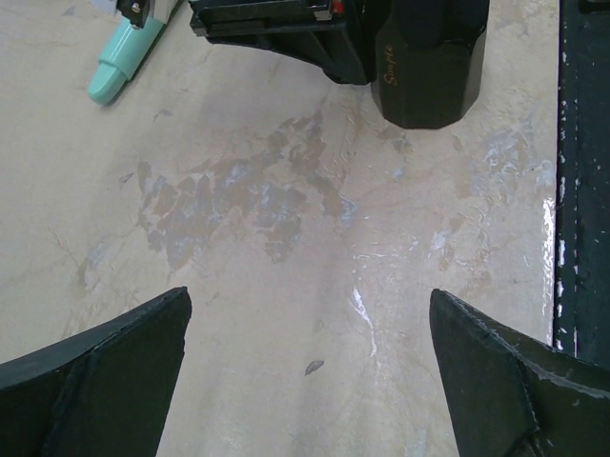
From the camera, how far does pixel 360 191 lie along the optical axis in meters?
0.305

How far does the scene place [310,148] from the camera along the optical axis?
0.332 meters

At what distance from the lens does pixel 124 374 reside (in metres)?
0.101

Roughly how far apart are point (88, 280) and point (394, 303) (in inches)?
9.70

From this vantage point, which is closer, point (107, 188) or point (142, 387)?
point (142, 387)

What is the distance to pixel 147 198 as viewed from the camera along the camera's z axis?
0.357 meters

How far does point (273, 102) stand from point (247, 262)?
146mm

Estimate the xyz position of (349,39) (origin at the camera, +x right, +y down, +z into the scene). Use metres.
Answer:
(0.028, -0.119, 0.256)

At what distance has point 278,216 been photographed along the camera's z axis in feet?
1.037

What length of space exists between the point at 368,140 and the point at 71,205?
0.886ft

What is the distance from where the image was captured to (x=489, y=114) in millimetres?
300

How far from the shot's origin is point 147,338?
0.113 m

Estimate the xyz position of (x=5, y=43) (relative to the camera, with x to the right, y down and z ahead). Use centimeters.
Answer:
(-35.6, -22.1, 50.9)

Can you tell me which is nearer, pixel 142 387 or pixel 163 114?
pixel 142 387

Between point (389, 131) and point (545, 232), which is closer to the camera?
point (545, 232)

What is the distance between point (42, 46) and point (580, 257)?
57.8 cm

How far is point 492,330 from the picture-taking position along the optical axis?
0.097 m
